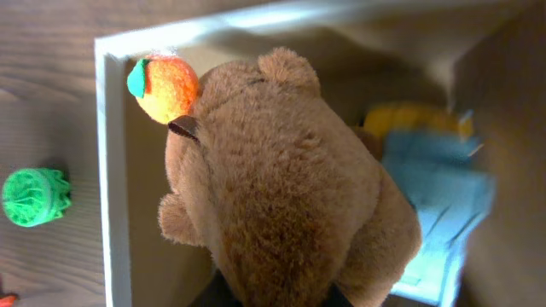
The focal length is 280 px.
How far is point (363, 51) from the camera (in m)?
0.197
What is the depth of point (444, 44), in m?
0.185
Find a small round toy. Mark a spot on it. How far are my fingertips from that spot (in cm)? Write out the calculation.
Where the fingertips would meet: at (269, 254), depth ~ 9.5 cm
Small round toy: at (35, 191), depth ~ 23.6 cm
Ahead = object depth - fingertip depth = 23.6 - 9.5 = 14.1 cm
Right of the fingertips ~ -20.2 cm
Down from the fingertips ~ -0.1 cm
Total distance = sqrt(ahead**2 + right**2 + down**2) = sqrt(14.1**2 + (-20.2)**2 + (-0.1)**2) = 24.6 cm
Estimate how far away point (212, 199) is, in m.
0.068
